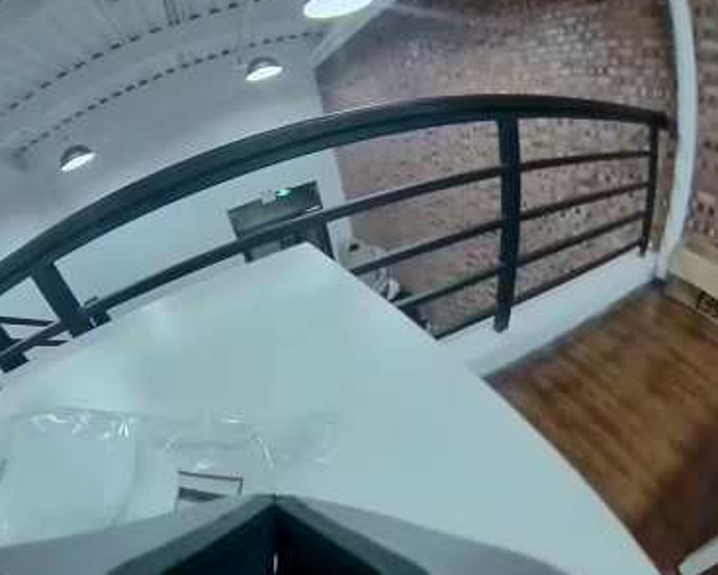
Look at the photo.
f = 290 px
black railing visible: yes
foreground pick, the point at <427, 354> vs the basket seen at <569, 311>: not in this picture
